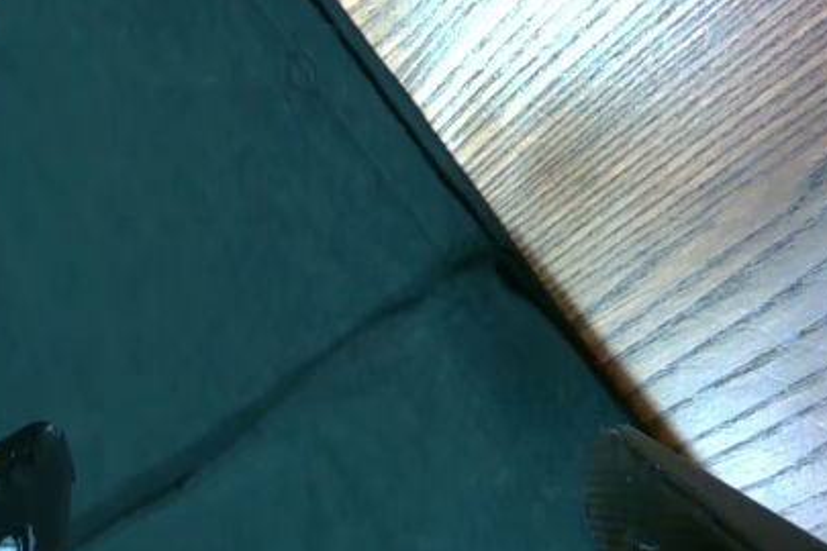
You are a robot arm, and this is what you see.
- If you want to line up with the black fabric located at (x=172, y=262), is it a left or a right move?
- Left
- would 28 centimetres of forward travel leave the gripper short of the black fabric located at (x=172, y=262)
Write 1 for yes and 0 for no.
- 0
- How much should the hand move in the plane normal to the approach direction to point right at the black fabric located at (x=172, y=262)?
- Left: 6.4 centimetres and down: 5.7 centimetres
